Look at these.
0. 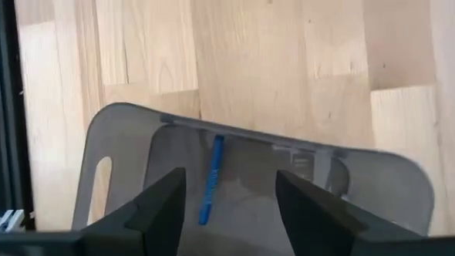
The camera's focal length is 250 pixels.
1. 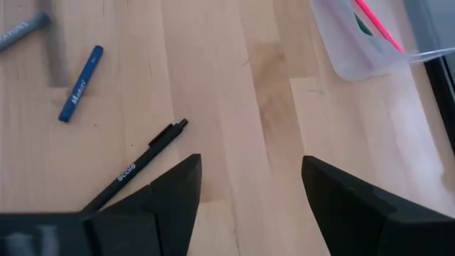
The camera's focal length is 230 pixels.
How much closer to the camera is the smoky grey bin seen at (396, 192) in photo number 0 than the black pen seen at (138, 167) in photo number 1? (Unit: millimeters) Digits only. 66
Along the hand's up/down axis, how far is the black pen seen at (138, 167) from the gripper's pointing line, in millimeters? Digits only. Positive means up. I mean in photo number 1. -50
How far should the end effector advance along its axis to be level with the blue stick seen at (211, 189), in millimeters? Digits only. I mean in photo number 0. 94
